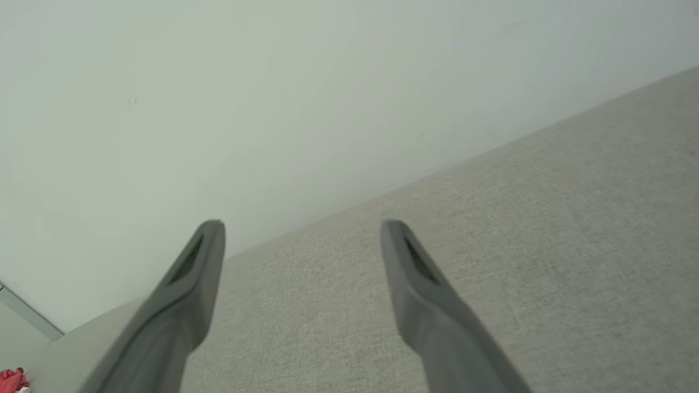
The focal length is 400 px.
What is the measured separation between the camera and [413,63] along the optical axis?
0.578 meters

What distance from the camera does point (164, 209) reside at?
723 mm

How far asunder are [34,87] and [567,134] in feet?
2.607

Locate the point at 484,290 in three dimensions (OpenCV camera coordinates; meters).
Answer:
(0.094, 0.066, 0.285)

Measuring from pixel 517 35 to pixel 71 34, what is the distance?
0.664 meters

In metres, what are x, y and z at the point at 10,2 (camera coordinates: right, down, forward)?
(-0.530, -0.310, 0.542)

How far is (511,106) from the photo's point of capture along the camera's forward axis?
1.994 feet

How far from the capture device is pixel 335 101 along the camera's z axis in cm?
60.7

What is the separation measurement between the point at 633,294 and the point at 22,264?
111.3 centimetres

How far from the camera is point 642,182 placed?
310mm

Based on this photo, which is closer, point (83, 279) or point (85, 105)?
point (85, 105)

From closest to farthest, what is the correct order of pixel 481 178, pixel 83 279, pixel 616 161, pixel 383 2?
1. pixel 616 161
2. pixel 481 178
3. pixel 383 2
4. pixel 83 279

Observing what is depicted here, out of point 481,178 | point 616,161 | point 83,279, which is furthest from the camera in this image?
point 83,279

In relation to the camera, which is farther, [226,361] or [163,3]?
[163,3]

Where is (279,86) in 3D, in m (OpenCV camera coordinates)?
(-0.109, -0.171, 0.598)

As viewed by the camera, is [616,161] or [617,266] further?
[616,161]

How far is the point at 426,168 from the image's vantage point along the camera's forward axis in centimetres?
65.9

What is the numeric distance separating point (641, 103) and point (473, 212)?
198 millimetres

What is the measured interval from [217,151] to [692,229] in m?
0.600

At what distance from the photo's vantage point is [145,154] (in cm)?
66.5

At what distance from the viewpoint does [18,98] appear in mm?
619

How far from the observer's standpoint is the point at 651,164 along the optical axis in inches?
12.62

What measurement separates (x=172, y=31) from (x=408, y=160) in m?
0.418
